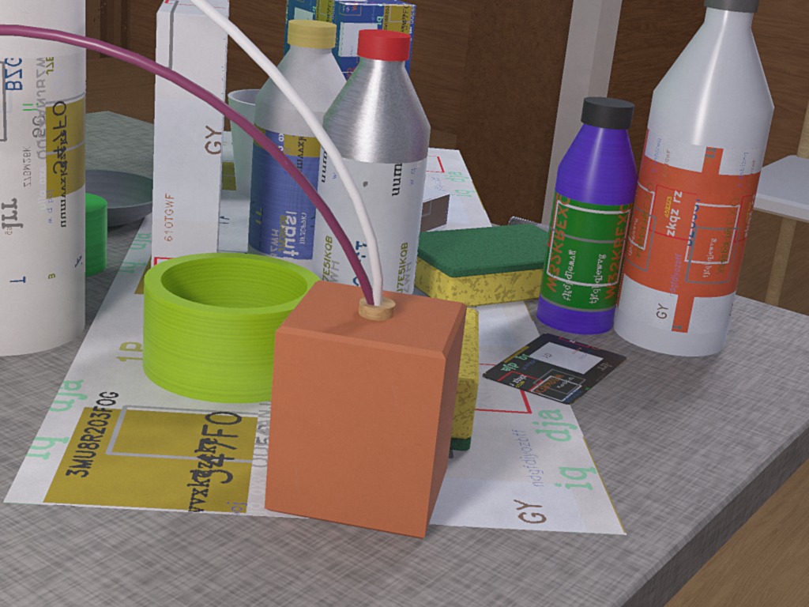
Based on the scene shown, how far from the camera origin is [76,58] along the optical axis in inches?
23.34

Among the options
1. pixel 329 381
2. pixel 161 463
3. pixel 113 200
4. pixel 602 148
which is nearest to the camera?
pixel 329 381

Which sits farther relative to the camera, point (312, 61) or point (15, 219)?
point (312, 61)

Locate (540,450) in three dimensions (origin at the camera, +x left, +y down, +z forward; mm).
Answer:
(-66, 72, 573)

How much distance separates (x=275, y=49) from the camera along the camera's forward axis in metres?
4.821

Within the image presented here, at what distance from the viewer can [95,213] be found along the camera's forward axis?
0.725 meters

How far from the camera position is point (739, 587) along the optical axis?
1.724 metres

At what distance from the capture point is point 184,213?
2.168 feet

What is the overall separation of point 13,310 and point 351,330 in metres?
0.228

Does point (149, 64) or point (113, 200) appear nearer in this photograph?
point (149, 64)

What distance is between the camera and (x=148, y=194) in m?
0.870

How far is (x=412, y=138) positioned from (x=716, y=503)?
0.265 meters

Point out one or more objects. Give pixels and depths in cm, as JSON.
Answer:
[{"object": "card", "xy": [555, 368], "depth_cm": 66.8}]

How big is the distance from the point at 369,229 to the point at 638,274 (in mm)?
287

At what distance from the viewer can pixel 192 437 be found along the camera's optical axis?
1.808 feet

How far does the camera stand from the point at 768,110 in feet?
2.189

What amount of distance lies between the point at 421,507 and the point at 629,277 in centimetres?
28.6

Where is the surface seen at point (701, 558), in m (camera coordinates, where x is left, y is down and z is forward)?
(-0.135, 0.116, 0.535)
